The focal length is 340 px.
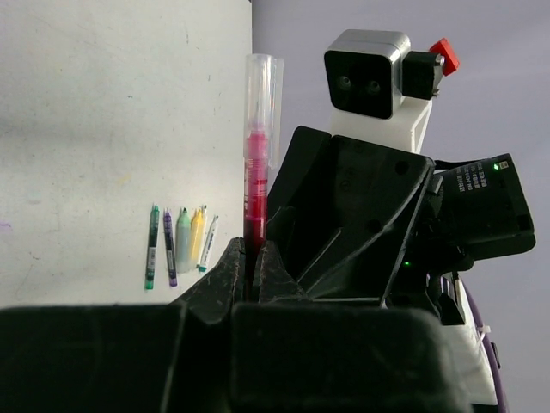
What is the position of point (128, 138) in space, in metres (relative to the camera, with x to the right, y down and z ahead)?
(-0.180, -0.092, 0.432)

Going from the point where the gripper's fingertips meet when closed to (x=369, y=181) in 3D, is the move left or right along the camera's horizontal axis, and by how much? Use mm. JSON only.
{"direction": "right", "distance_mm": 60}

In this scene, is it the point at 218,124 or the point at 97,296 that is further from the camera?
the point at 218,124

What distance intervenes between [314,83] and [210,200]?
39.4 centimetres

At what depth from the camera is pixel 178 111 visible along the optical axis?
1.743 ft

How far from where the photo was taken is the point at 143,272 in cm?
46.4

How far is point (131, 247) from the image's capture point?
17.37 inches

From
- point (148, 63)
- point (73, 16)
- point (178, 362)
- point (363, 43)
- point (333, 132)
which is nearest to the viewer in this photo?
point (178, 362)

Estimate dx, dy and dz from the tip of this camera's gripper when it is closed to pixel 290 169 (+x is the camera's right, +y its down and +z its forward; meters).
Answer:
(0.018, -0.040, 0.042)

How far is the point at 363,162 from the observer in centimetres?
18.6

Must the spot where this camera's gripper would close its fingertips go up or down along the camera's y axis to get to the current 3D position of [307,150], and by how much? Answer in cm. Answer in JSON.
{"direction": "up", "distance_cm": 5.1}

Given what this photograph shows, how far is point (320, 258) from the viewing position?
0.157m

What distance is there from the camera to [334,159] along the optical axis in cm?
19.6

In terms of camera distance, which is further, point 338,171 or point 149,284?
point 149,284

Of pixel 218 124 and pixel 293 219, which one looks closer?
pixel 293 219

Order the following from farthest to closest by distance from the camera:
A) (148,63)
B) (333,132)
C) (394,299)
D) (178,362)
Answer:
(148,63), (394,299), (333,132), (178,362)

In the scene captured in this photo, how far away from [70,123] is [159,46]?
0.662ft

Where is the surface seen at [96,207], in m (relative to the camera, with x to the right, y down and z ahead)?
(-0.198, -0.002, 0.387)

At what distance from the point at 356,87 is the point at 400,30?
2.179ft

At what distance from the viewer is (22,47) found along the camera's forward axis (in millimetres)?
306

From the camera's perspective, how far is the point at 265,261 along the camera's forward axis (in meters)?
0.114

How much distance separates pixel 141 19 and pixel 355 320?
525 mm

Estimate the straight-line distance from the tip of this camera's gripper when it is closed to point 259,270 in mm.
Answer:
43

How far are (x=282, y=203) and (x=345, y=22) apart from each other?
2.418 feet

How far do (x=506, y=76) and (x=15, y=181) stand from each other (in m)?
0.828

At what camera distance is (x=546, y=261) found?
0.641m

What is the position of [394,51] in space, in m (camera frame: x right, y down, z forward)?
(0.064, -0.080, 0.169)
